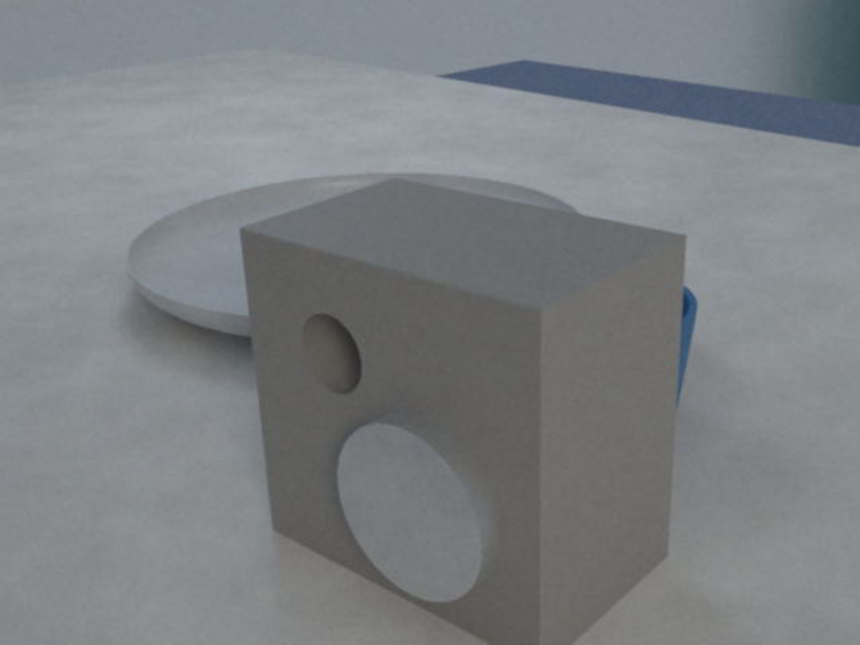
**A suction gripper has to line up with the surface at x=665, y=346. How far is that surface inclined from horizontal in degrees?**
90

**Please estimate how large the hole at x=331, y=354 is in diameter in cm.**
2.1

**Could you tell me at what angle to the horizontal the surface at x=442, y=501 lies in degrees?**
90

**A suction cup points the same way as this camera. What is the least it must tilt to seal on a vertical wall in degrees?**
23

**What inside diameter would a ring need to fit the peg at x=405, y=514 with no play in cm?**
4.6

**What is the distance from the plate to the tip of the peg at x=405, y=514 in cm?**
0.9

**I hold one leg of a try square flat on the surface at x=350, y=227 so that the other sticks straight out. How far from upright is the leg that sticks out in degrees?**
0

